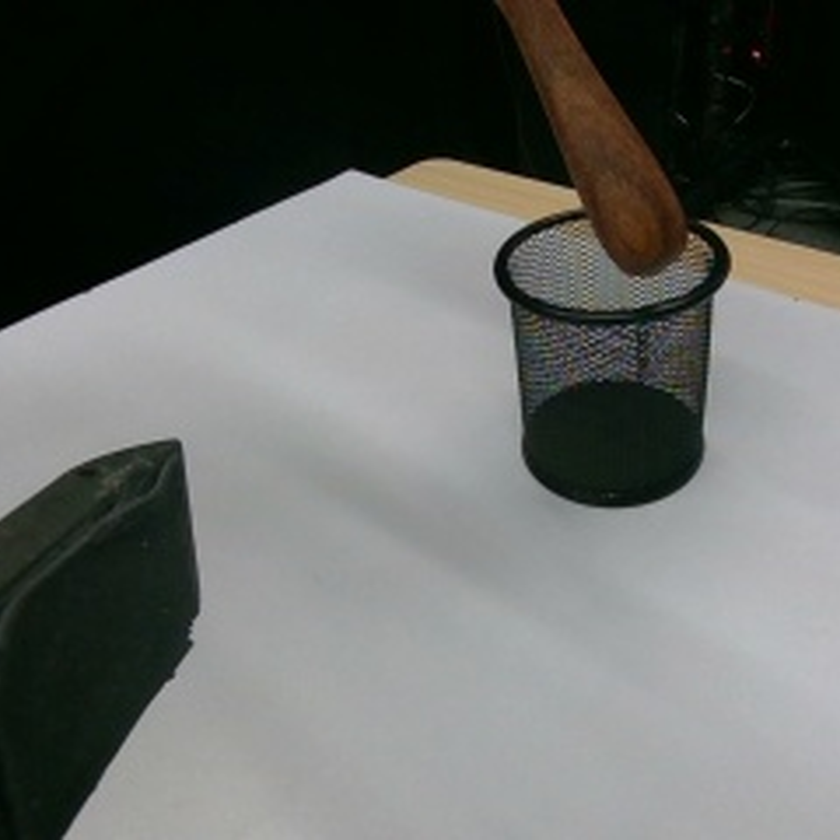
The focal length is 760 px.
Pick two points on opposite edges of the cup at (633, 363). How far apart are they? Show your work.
Actual size: about 7.4 cm
Edge pixels: (516, 349), (704, 372)
Apparent size = sqrt((704 - 516)^2 + (372 - 349)^2) = 189 px
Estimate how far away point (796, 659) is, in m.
0.261
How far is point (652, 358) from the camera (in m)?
0.278
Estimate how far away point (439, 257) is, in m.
0.516
